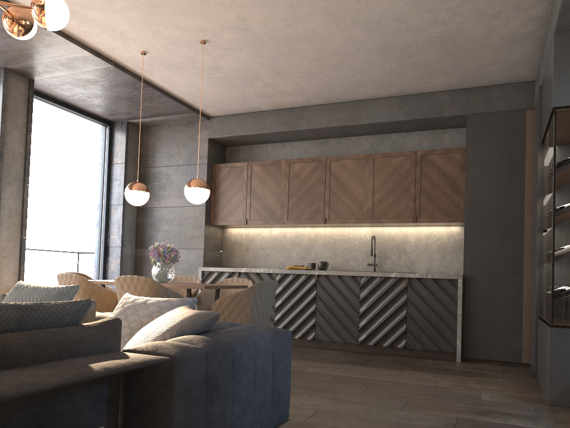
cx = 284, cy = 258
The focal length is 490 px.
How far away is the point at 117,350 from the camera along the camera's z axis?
183 centimetres

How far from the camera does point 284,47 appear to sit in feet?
15.4

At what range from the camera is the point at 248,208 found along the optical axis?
22.0ft

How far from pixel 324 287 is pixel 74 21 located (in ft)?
12.4

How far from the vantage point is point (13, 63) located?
519cm

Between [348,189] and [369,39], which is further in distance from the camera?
[348,189]

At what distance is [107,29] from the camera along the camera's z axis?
448cm

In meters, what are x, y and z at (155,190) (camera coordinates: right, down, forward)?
(-1.90, -1.00, 7.19)

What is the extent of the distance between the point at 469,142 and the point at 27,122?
498cm

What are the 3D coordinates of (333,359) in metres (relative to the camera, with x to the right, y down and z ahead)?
(0.52, 1.07, 5.24)

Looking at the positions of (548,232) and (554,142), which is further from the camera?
(548,232)

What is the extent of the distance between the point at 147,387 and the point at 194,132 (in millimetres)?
5694

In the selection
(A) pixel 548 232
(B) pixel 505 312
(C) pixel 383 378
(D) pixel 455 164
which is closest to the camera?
(A) pixel 548 232

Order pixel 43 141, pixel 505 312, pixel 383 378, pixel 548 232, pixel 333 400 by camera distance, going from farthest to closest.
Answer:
pixel 43 141 → pixel 505 312 → pixel 383 378 → pixel 548 232 → pixel 333 400

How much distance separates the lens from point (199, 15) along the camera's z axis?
4.18 m

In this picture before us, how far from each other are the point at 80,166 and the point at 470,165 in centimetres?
497

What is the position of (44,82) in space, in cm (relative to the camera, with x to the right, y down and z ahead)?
(-278, -204, 569)

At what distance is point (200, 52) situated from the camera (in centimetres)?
487

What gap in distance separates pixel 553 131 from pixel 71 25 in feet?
13.7

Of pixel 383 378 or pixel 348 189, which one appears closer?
pixel 383 378

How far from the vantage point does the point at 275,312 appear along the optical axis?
6255 mm

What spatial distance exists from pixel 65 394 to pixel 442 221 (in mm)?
4926

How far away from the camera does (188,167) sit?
6.97 metres
